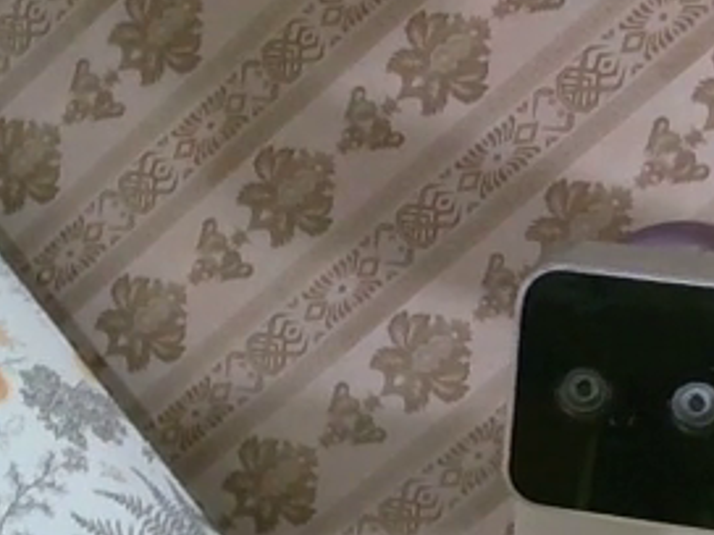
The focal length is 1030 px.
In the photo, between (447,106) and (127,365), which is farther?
(127,365)

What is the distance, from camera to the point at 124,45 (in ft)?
2.327

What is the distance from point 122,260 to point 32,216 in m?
0.072

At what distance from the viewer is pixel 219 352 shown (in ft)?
2.322

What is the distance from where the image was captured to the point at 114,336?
72.6cm

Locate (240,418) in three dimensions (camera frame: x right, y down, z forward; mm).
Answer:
(-77, 101, 707)

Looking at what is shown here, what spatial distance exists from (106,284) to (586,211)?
1.084 feet

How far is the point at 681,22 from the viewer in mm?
613

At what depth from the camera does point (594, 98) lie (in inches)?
24.83

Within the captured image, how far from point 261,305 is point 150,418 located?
112 millimetres

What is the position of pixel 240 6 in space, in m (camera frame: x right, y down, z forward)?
(-0.076, -0.173, 0.686)

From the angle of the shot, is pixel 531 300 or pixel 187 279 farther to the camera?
pixel 187 279

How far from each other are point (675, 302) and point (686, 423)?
0.78 inches

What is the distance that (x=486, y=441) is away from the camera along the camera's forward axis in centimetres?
66.3

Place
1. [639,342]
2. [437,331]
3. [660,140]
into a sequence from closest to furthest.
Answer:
[639,342], [660,140], [437,331]

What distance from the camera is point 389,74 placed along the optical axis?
2.176 feet

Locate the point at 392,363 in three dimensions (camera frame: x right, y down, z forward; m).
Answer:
(0.025, 0.063, 0.677)

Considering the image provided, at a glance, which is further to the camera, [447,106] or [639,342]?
[447,106]

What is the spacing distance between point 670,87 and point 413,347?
234 mm

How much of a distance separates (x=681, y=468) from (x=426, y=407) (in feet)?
1.696

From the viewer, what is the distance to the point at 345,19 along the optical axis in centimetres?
66.8

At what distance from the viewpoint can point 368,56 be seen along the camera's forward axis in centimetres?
66.6

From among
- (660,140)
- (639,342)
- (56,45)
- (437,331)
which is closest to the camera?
(639,342)
